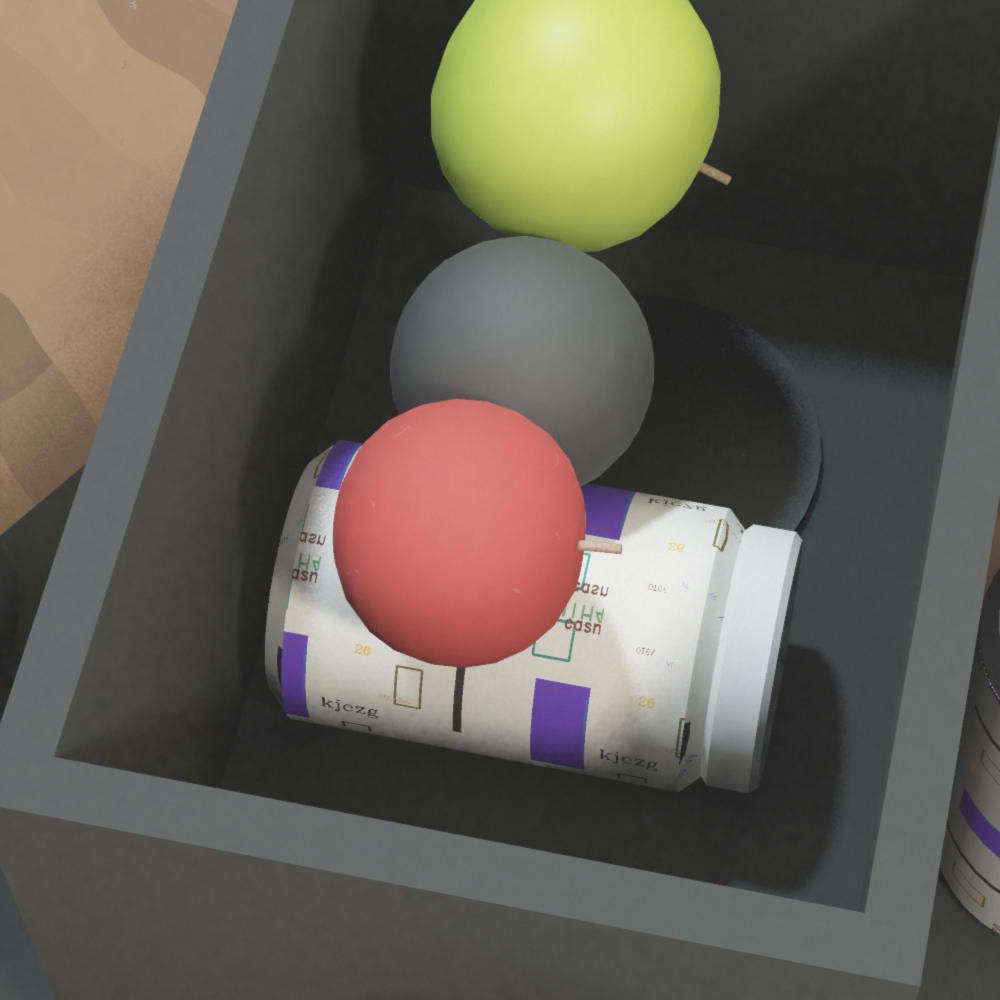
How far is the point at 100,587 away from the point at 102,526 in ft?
0.050

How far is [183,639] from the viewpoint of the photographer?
76.6cm

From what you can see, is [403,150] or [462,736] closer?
[462,736]

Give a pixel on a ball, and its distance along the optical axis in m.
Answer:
(531, 345), 0.759 m

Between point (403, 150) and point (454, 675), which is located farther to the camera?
point (403, 150)

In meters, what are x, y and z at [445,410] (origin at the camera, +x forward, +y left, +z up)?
(0.732, 0.013, 0.021)

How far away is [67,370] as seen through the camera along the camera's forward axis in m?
0.916

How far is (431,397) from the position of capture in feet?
2.522

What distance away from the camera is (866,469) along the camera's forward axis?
0.886 metres

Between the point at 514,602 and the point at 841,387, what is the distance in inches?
8.30

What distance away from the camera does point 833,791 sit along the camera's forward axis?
837mm

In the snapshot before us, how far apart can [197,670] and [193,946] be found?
10.1 centimetres

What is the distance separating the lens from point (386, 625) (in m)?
0.728

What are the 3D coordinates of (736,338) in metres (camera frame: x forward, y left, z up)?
(0.905, -0.068, 0.047)

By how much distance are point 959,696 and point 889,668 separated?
19.0 centimetres

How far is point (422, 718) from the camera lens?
0.803m

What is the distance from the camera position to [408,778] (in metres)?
0.842
